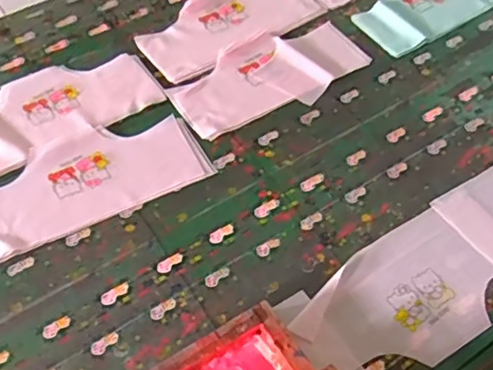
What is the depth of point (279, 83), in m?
0.878
